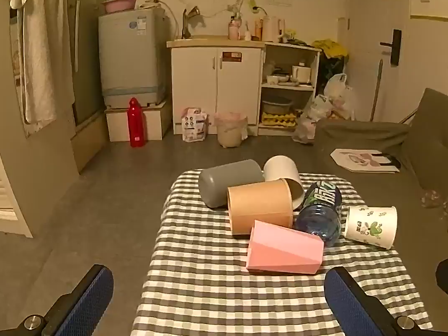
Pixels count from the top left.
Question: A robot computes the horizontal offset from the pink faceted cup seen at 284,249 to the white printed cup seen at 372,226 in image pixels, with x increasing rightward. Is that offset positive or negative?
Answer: positive

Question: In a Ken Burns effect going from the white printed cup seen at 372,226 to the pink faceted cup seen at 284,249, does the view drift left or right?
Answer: left

